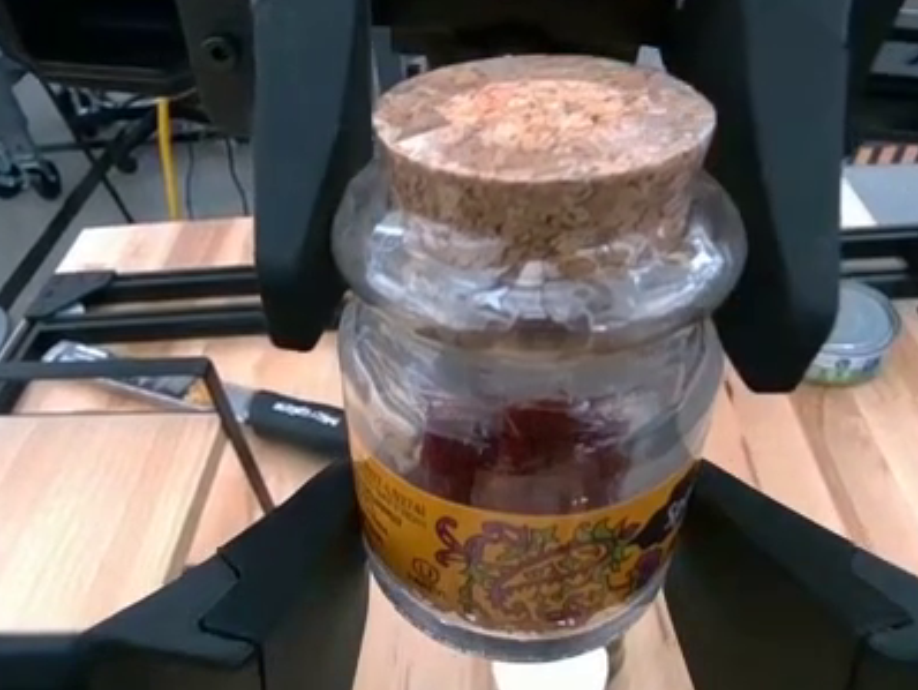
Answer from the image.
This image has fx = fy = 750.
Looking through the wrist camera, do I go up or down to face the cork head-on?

Up.

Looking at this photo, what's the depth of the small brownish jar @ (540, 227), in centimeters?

About 5.8cm.

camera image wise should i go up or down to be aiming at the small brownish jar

Up.

